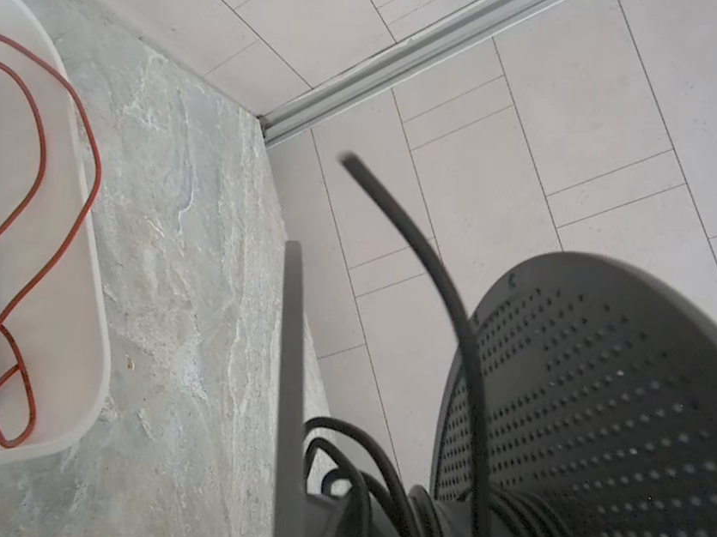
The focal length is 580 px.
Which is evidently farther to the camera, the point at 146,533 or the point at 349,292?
the point at 349,292

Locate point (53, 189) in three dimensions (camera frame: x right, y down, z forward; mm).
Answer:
(-180, -43, 316)

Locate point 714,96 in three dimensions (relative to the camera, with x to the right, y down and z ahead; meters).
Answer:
(0.368, -0.168, 0.682)

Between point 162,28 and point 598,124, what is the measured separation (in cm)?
49.7

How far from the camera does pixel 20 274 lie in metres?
0.308

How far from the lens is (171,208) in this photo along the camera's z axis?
50.6 cm

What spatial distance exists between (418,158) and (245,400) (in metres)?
0.392

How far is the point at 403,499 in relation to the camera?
0.124 meters

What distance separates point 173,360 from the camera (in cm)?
44.4

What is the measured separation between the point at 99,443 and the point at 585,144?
0.606 m

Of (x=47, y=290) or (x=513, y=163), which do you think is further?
(x=513, y=163)

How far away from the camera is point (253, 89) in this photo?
75.0 cm

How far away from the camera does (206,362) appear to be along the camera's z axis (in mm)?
487

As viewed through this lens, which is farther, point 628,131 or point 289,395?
point 628,131

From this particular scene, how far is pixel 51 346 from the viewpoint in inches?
11.66

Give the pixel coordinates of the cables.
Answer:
(479,475)

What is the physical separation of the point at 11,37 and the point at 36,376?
0.606 ft

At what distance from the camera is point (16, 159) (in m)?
0.322
